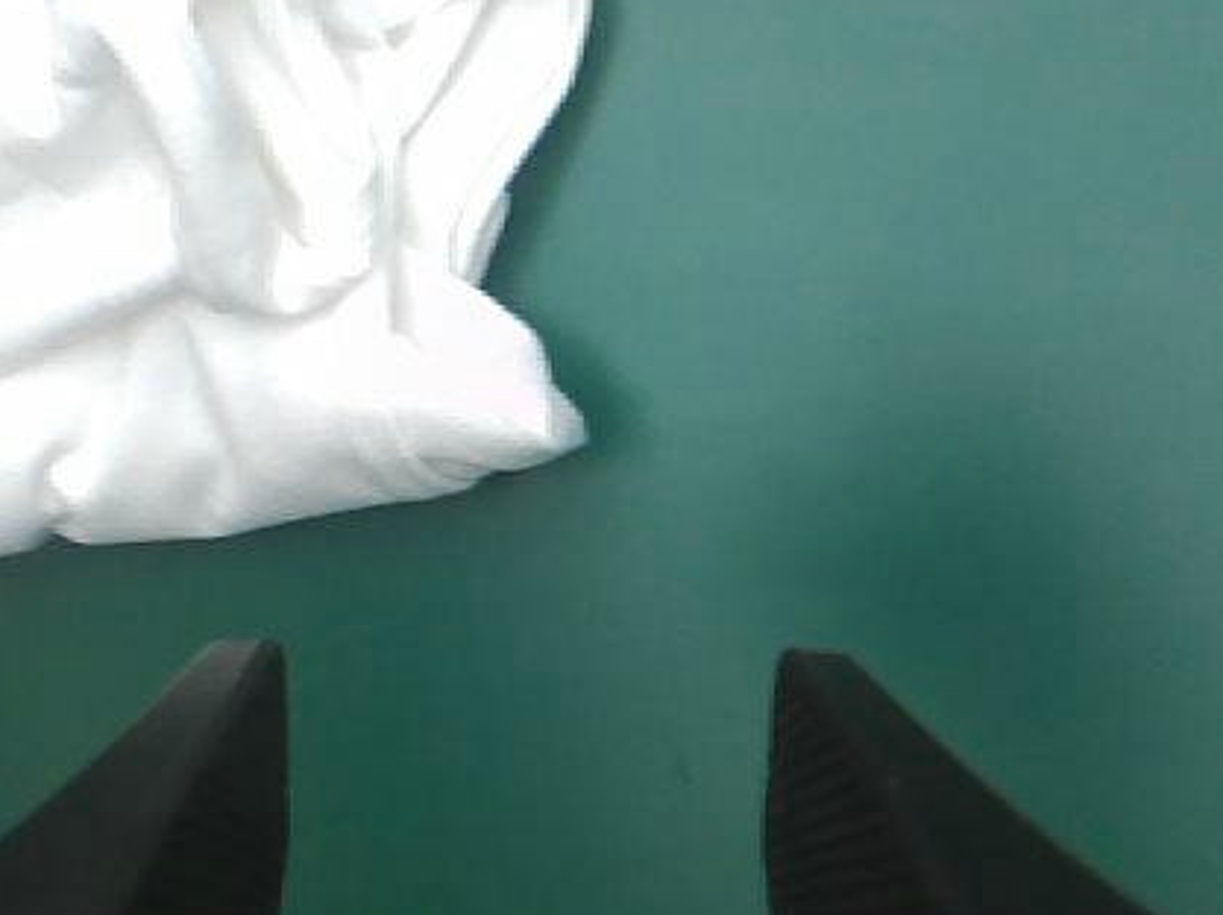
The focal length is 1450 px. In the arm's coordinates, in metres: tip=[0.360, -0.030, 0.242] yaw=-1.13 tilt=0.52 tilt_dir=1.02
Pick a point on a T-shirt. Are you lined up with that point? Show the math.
T-shirt: pixel (107, 294)
Going straight down, the gripper lands at: (764, 593)
Gap right in the image ≈ -0.137 m
Gap up in the image ≈ 0.058 m
Image right, in the arm's axes = (cos(yaw), sin(yaw)) = (cos(-1.13), sin(-1.13)) = (0.427, -0.904)
Image up, in the arm's axes = (-sin(yaw), cos(yaw)) = (0.904, 0.427)
Move = gap right × image right + gap up × image up = -0.137 × (0.427, -0.904) + 0.058 × (0.904, 0.427) = (-0.006, 0.149) m
New position = tip + move = (0.360, -0.030) + (-0.006, 0.149) = (0.354, 0.119) m
Distance to move = √((-0.006)² + 0.149²) = 0.149 m
Lined up (within 0.02 m)? 0.149 ≥ 0.02, so no
